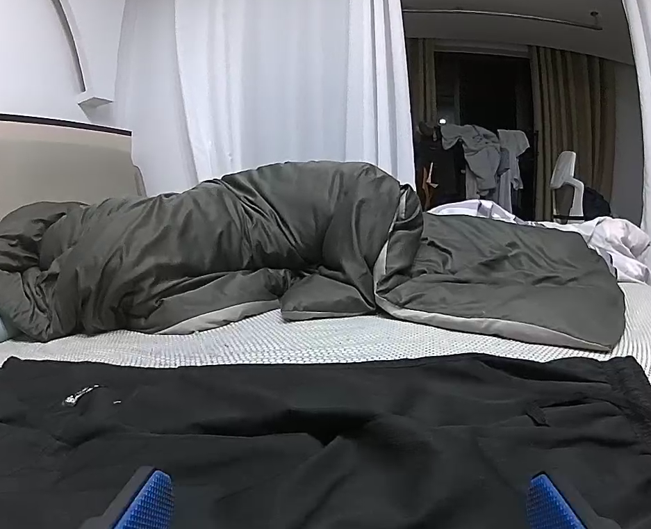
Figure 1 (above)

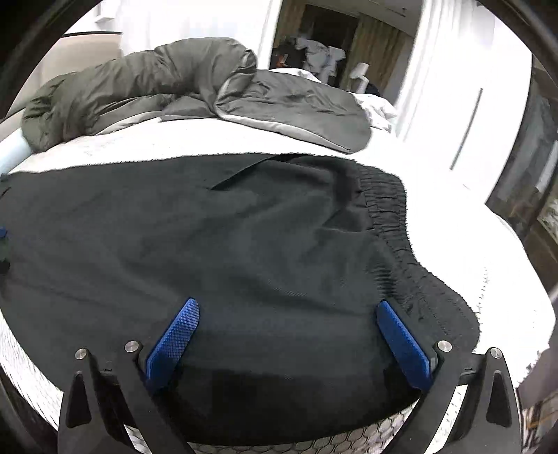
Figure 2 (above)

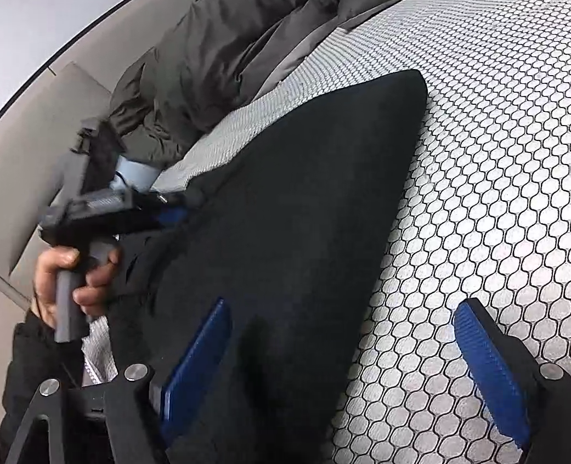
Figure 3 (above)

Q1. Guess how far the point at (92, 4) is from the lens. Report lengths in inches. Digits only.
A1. 53.7

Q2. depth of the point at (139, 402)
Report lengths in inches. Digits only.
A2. 2.8

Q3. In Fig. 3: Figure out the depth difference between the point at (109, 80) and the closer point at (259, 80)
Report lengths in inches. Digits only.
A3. 22.8

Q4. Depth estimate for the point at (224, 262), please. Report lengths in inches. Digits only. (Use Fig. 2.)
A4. 5.4

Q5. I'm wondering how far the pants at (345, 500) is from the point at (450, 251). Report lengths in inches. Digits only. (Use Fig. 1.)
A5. 34.8

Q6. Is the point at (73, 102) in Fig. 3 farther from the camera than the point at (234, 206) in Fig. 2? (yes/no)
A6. yes

